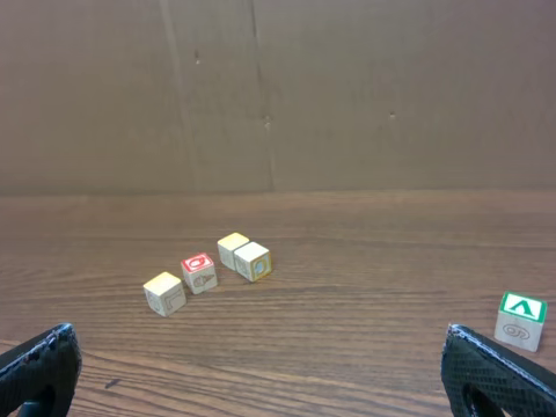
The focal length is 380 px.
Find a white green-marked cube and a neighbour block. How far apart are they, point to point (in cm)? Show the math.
White green-marked cube: pixel (522, 311), depth ≈ 28.8 cm
Neighbour block: pixel (162, 289), depth ≈ 38.2 cm
Offset in the image plane ≈ 30.2 cm
Depth offset = 38.2 − 28.8 = 9.4 cm
Total distance = √(offset in the image plane² + depth offset²) = √(30.2² + 9.4²) = 31.6 cm
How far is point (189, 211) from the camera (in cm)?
61.9
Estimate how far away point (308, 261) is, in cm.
44.4
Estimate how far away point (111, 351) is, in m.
0.354
